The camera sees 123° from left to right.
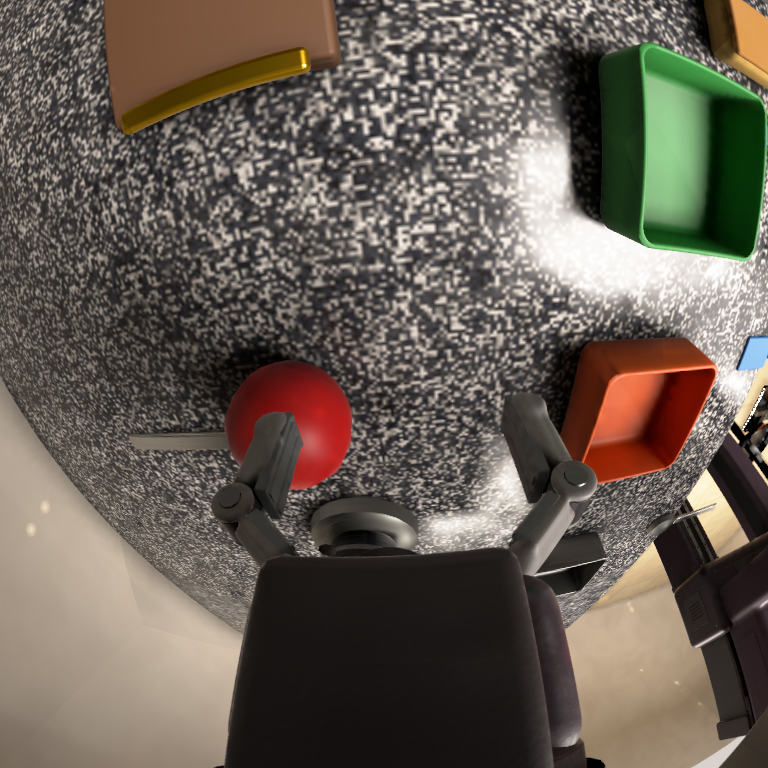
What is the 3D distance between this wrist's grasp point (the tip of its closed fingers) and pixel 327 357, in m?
0.101

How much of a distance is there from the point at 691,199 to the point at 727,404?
21.8 centimetres

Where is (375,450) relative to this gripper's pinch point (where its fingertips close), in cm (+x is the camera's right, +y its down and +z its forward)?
(-1.1, 3.6, 13.5)

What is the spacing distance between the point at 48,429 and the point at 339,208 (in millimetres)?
377

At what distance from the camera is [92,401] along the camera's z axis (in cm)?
23.4

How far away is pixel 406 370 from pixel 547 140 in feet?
0.501

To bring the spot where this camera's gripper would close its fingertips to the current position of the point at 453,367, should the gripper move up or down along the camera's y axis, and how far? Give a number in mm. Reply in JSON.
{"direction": "up", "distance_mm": 22}

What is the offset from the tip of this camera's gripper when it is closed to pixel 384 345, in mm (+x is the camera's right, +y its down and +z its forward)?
(-5, -34, 85)

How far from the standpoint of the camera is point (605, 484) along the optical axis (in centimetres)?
28.6

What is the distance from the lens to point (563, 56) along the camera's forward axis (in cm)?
10.5

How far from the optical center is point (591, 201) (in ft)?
0.490

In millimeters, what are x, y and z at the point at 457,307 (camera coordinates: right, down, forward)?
(40, -42, 189)

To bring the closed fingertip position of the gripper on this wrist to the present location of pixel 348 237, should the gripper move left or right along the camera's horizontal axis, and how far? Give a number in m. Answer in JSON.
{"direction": "left", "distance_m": 0.023}

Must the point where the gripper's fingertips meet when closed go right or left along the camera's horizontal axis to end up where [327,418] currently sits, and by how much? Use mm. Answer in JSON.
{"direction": "left", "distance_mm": 33}

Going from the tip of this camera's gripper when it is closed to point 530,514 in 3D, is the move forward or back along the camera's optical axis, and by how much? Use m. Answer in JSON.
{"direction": "back", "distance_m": 0.044}

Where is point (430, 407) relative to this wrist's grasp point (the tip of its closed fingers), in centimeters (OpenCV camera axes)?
(2.5, 0.3, 11.1)

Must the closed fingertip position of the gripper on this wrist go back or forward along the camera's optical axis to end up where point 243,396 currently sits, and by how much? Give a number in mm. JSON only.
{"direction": "forward", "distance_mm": 54}

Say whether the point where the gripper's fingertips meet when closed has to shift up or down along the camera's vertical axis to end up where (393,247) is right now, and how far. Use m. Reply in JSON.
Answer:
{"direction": "up", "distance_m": 0.081}

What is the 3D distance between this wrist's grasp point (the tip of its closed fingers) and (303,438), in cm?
6.7

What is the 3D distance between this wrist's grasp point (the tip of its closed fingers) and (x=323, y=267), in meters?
0.100
